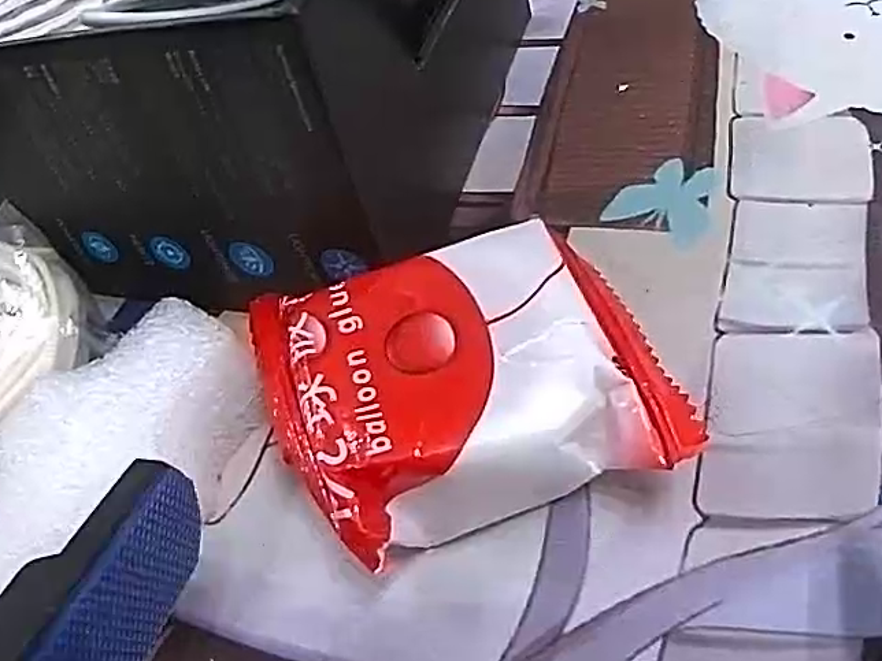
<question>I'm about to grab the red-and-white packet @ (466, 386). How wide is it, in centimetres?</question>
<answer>about 6.4 cm</answer>
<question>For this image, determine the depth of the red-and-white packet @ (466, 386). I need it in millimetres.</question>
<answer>about 132 mm</answer>
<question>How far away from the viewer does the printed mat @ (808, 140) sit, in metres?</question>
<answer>about 0.193 m</answer>
